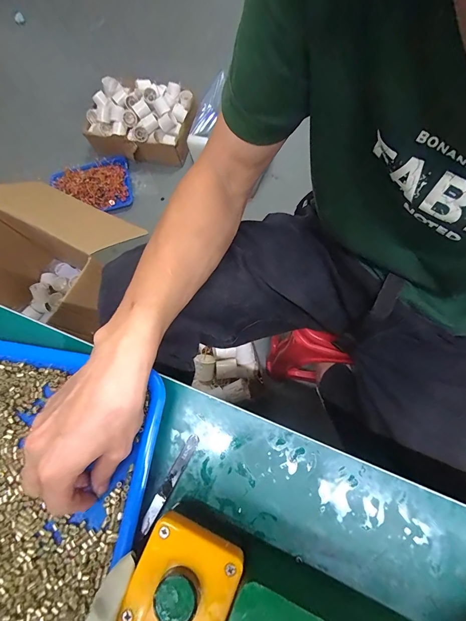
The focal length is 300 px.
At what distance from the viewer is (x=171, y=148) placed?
1.15 m

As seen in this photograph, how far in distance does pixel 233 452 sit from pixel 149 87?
1.30 metres

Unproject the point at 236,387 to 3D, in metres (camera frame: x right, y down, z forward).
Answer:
(0.008, 0.190, 0.753)

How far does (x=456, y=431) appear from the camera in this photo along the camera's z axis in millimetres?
447

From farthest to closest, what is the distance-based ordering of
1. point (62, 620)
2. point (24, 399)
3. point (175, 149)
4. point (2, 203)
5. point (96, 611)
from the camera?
point (175, 149) > point (2, 203) > point (24, 399) > point (62, 620) > point (96, 611)

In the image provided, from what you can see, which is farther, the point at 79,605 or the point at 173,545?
the point at 79,605

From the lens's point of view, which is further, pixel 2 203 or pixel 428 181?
pixel 2 203

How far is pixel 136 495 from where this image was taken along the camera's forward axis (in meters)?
0.25

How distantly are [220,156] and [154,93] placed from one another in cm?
108.4

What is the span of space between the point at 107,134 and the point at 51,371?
1.18 m

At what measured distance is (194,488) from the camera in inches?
10.56

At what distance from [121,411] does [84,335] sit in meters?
0.57

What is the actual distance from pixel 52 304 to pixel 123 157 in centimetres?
63.9

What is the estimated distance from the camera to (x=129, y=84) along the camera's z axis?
1.17 meters

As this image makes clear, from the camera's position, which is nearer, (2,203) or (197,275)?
(197,275)

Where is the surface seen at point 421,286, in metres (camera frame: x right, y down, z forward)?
(0.237, -0.030, 0.384)

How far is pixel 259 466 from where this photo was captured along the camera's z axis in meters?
0.27

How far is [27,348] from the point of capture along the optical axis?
0.30 meters

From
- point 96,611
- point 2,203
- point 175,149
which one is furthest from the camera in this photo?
point 175,149

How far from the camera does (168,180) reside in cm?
122.9

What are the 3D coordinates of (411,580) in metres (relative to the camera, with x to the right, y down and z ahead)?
(0.140, 0.212, 0.239)

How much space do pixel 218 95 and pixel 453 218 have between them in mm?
1072

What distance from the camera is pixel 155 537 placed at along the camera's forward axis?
0.714 feet
